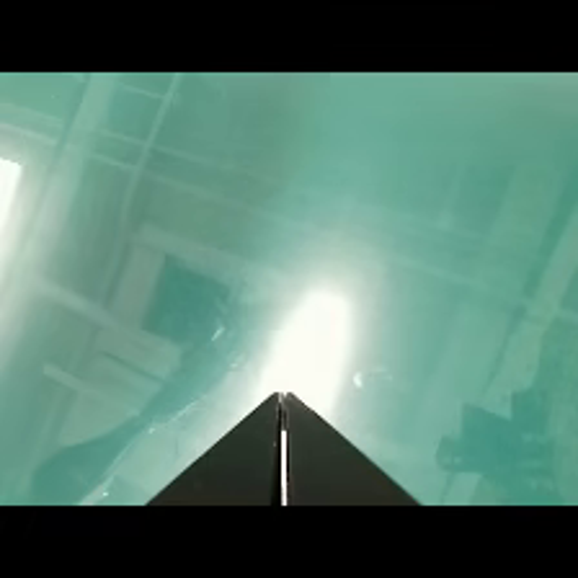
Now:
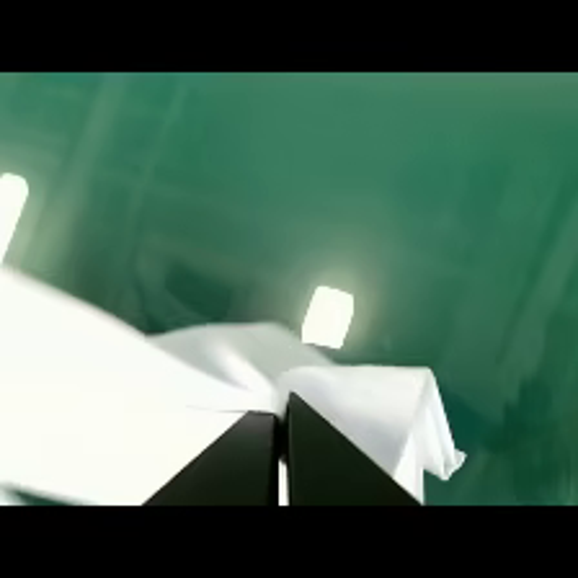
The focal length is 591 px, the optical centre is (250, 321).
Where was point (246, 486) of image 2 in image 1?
on the gripper
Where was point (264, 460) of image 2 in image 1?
on the gripper
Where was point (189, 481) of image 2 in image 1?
on the gripper
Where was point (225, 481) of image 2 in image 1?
on the gripper
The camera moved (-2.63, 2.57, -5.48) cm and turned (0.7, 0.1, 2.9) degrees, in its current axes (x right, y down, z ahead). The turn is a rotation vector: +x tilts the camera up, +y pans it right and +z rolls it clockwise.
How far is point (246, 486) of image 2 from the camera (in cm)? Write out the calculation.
Match in image 1: it moves with the camera, so can't triangulate
Depth ≈ 11.0 cm
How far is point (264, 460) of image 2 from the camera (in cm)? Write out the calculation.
Match in image 1: it moves with the camera, so can't triangulate
Depth ≈ 12.2 cm
